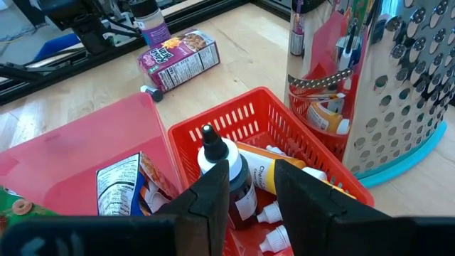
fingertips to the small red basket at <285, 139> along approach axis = 111 millimetres
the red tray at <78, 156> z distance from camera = 279 millimetres
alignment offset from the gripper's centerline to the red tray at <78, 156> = 194 millimetres left, 74 millimetres down
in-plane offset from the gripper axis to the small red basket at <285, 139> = 45 millimetres right, 33 millimetres down
